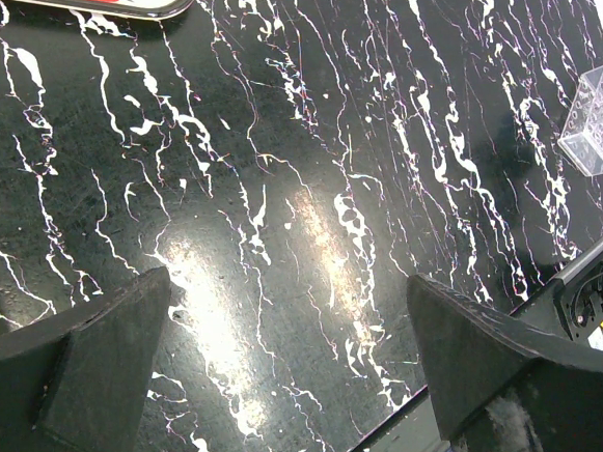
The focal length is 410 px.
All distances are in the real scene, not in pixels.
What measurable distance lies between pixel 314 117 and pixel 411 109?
11.8 cm

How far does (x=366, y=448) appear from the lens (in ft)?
1.143

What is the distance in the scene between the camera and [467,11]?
475 mm

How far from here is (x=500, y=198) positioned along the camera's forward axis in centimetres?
46.8

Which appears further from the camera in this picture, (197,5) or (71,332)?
(197,5)

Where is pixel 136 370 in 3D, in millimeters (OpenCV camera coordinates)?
(-48, 42, 116)

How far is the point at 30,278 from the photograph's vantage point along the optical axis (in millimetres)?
247

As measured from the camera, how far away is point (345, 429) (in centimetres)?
34.1

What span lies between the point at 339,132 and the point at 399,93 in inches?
3.49

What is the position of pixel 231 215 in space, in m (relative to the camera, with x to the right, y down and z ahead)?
(-0.054, -0.008, 0.314)

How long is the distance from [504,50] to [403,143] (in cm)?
22.4

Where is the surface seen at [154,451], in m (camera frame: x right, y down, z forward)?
(-0.100, 0.153, 0.270)

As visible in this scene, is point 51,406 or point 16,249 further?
point 16,249

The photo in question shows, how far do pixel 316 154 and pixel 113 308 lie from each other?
0.903 ft

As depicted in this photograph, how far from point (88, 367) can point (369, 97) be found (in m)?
0.359

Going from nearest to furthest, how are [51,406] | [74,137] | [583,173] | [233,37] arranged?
[51,406]
[74,137]
[233,37]
[583,173]

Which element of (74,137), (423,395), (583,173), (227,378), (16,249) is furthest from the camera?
(583,173)

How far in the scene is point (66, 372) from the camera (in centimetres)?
7.9

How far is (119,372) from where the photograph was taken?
0.104 metres

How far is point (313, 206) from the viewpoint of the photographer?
34.9 centimetres

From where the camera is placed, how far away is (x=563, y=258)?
0.514m

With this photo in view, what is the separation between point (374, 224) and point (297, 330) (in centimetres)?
12.2

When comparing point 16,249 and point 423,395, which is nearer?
point 16,249
